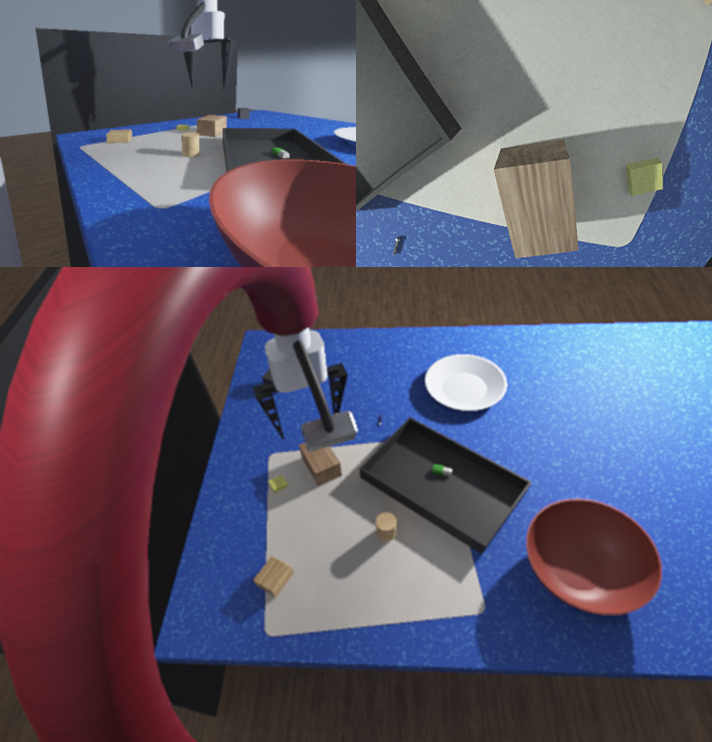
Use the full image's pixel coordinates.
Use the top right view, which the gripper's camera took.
Is the block at (x=538, y=198) located more distant from the camera compared to the bolt at (x=396, y=244)?
No
Compare the depth of the spot at (x=662, y=43) and the spot at (x=506, y=261); which is closer to the camera? Use a full sentence.
Weighing the spot at (x=662, y=43) against the spot at (x=506, y=261) for camera distance, the nearer is the spot at (x=662, y=43).
Is the spot at (x=448, y=104) nearer than 0.1 meters to the camera or not?
No
